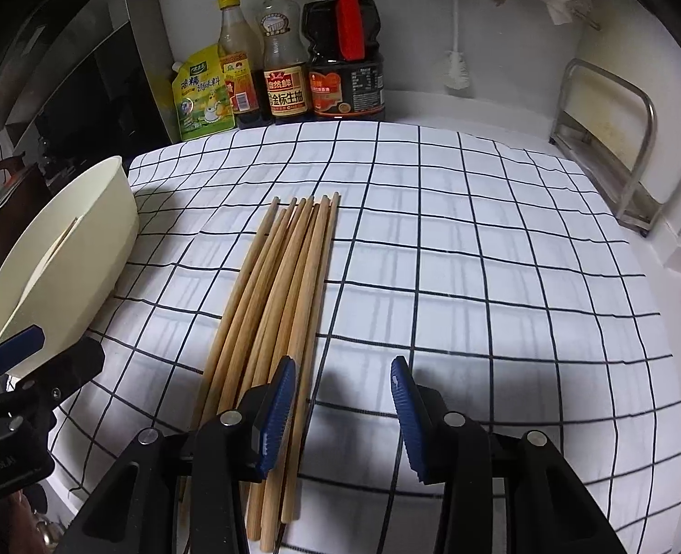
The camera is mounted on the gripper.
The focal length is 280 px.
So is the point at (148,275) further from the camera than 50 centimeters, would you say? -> Nope
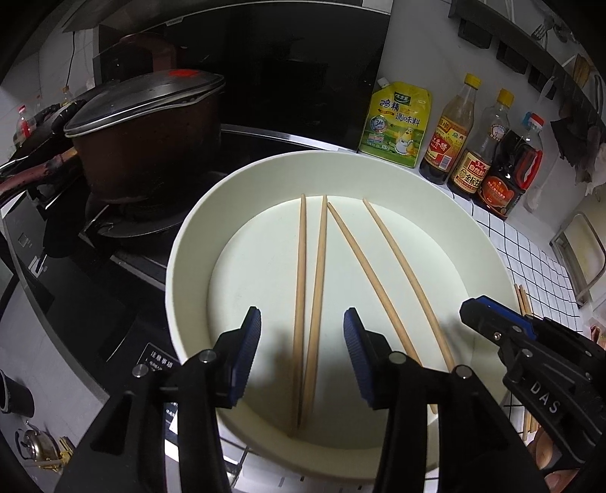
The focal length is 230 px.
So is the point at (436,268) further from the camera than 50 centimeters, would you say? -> Nope
